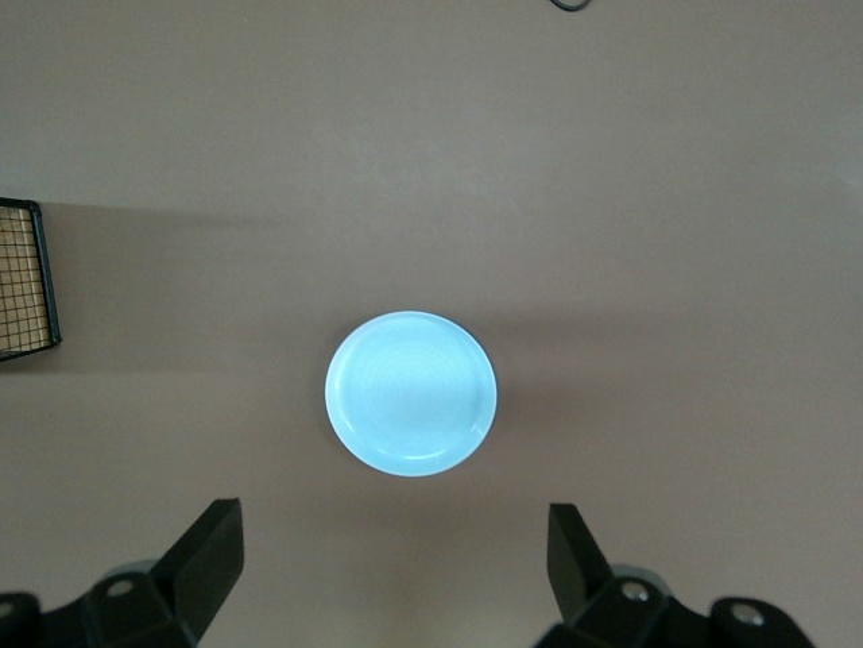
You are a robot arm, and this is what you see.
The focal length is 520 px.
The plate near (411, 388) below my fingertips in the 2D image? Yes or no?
No.
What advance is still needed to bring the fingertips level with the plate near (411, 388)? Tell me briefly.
41.2 cm more.
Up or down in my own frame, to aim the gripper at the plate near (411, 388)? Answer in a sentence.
It's down in the gripper's frame.
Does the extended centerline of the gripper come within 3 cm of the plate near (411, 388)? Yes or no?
No.
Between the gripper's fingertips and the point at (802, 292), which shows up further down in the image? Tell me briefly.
The gripper's fingertips are further down in the image.
